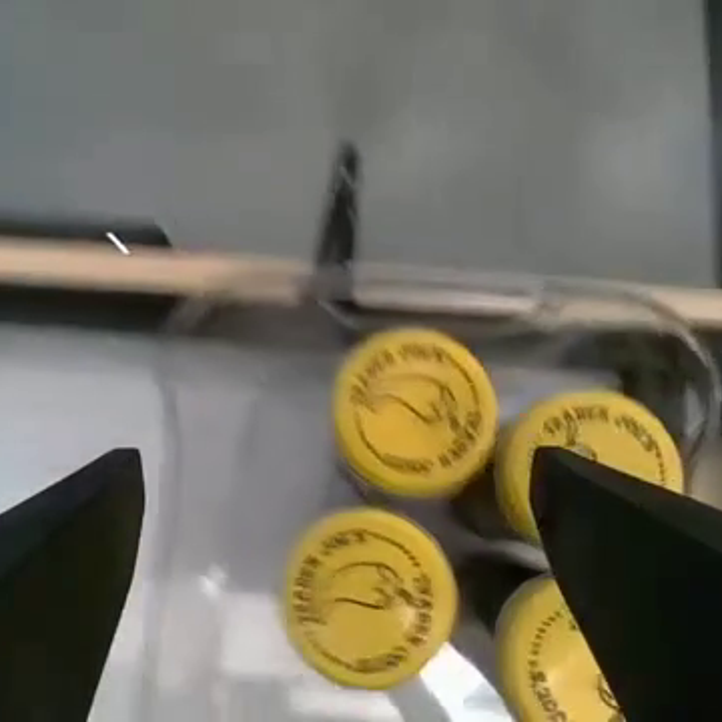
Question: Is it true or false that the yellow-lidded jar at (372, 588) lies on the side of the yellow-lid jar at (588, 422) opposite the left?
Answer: false

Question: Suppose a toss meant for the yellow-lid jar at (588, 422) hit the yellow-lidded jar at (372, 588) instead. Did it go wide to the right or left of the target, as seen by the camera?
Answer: left

